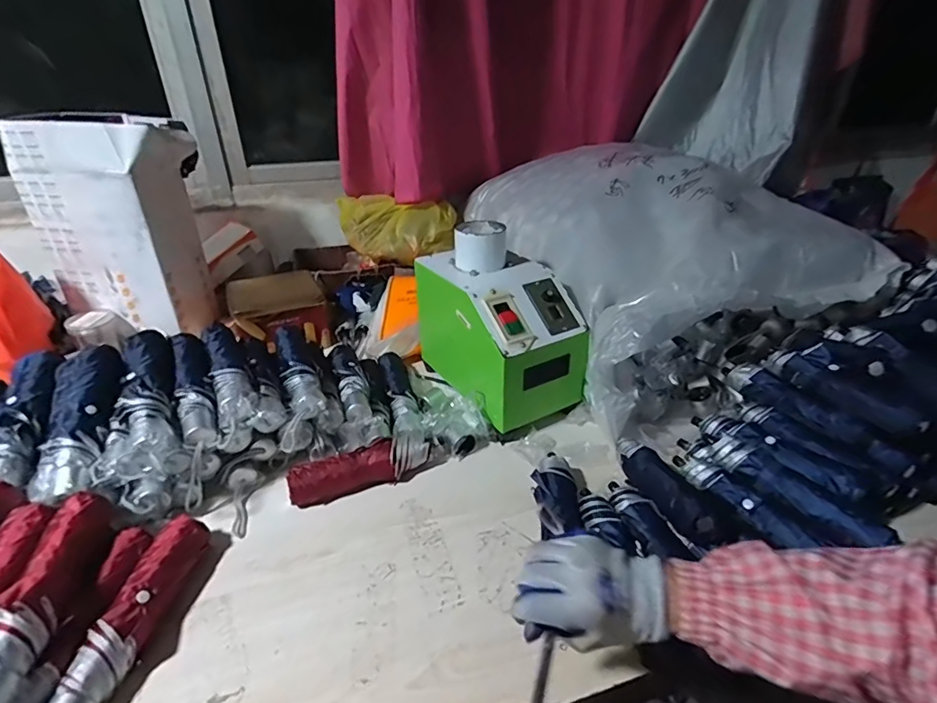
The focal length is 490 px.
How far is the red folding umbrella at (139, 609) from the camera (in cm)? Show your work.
Opposite edges: (194, 518), (74, 702)
True size: about 23.5 cm
Size in pixels = sqrt((194 - 74)^2 + (702 - 518)^2) = 220 px
Depth = focal length * true size / size in pixels = 490 * 23.5 / 220 = 52.3 cm
